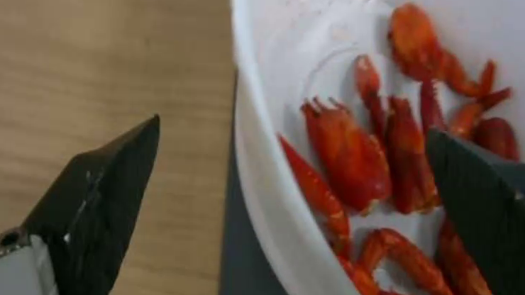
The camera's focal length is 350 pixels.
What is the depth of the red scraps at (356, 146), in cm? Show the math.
Real size ≈ 3.3 cm
Edge pixels: (321, 163), (376, 137)
Apparent size = sqrt((376 - 321)^2 + (163 - 137)^2) = 61 px
Distance from the camera = focal length * real size / apparent size = 350 * 3.3 / 61 = 18.9 cm
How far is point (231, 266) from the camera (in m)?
0.186
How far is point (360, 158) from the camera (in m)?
0.186
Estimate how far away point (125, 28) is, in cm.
21.3
